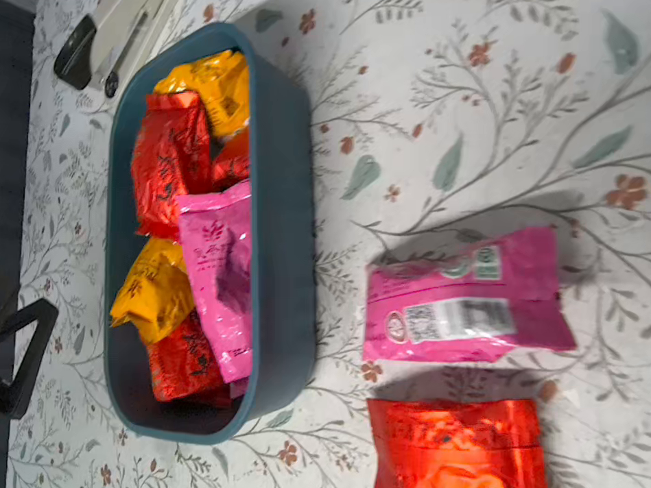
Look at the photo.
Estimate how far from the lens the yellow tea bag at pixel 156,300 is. The range from the camera to the yellow tea bag at pixel 156,300 is 317 millimeters.
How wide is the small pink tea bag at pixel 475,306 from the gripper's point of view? The small pink tea bag at pixel 475,306 has a width of 44 millimeters.
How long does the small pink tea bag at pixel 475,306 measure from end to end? From one end to the other, the small pink tea bag at pixel 475,306 is roughly 93 millimeters.
